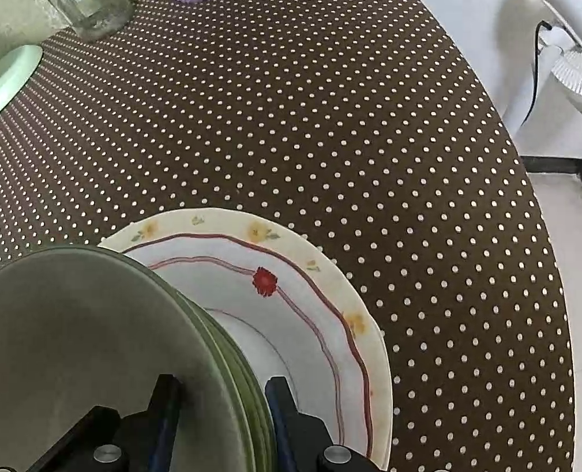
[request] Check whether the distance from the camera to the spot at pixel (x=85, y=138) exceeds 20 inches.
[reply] No
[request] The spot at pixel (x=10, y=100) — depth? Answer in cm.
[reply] 36.6
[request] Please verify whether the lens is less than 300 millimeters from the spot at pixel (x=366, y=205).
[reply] Yes
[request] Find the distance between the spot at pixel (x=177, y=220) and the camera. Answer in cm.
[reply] 18.4
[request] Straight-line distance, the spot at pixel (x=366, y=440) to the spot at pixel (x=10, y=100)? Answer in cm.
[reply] 56.4
